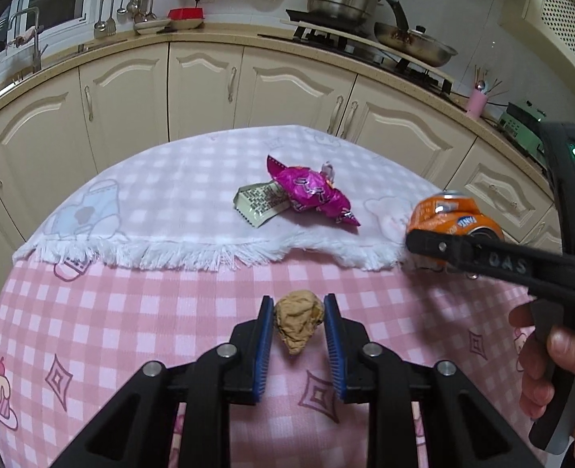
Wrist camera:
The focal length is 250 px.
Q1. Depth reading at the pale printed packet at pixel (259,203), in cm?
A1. 19.5 centimeters

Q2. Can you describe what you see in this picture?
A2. My dark gripper is at a small crumpled brown item above a pink and white checked cloth, with a shiny magenta wrapper and a pale greenish packet further back, a hand and another black device at the right, and kitchen cabinets behind.

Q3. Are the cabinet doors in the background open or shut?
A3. They are shut.

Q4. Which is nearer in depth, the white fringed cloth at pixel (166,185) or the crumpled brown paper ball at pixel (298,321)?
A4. the crumpled brown paper ball

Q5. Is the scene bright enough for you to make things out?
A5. Yes, it is evenly lit and the main objects are easy to see.

